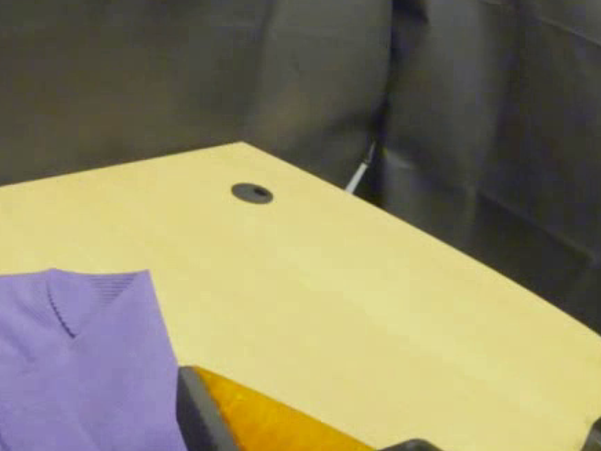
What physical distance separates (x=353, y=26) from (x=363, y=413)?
702 mm

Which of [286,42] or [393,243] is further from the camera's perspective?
[286,42]

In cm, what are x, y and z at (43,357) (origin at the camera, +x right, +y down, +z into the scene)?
(-15.1, 10.1, 23.2)

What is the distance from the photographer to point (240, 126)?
28.08 inches

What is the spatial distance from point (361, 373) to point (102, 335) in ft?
0.653

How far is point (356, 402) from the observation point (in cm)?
30.2

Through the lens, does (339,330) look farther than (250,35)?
No

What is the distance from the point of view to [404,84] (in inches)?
33.20

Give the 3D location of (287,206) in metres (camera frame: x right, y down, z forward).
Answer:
(-0.016, -0.026, 0.546)

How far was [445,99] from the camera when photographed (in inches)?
31.72

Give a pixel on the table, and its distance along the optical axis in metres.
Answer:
[382,322], 0.393 metres

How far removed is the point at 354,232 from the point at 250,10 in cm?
38.8

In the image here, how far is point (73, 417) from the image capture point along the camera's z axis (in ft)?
0.675

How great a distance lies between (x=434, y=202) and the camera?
893 millimetres

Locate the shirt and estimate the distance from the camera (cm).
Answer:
[24,363], 22.1 cm

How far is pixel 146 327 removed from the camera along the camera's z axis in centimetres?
26.9

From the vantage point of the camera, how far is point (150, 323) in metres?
0.272

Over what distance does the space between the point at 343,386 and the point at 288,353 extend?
0.053m

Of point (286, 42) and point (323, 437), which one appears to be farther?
point (286, 42)
